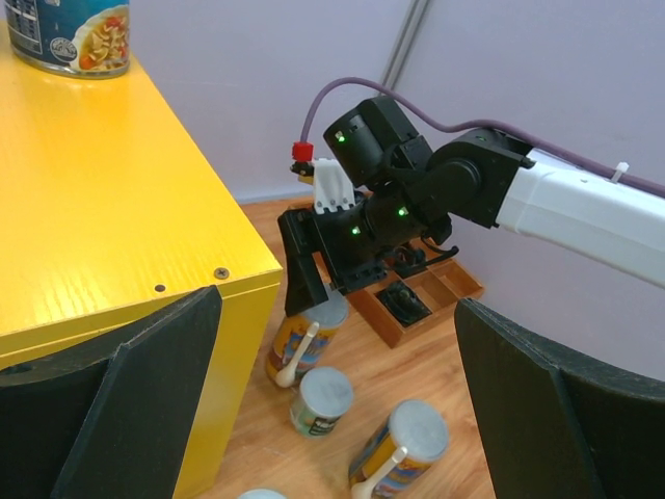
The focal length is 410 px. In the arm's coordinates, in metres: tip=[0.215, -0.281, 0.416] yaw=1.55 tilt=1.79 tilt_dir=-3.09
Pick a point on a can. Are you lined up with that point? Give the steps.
Can: pixel (63, 36)
Where the gripper would land if it went straight down: (296, 389)
Offset right in the image ≈ -0.216 m
Offset up in the image ≈ 0.224 m
Image right, in the arm's axes = (cos(yaw), sin(yaw)) = (cos(1.55), sin(1.55)) = (0.021, 1.000)
Image up, in the arm's axes = (-sin(yaw), cos(yaw)) = (-1.000, 0.021)
Move = offset right × image right + offset up × image up = -0.216 × (0.021, 1.000) + 0.224 × (-1.000, 0.021) = (-0.229, -0.211) m
Goal = tip + move = (0.215, -0.281) + (-0.229, -0.211) = (-0.014, -0.492) m
Distance to move = √((-0.229)² + (-0.211)²) = 0.311 m
Lined up (within 0.02 m)? 0.311 ≥ 0.02, so no
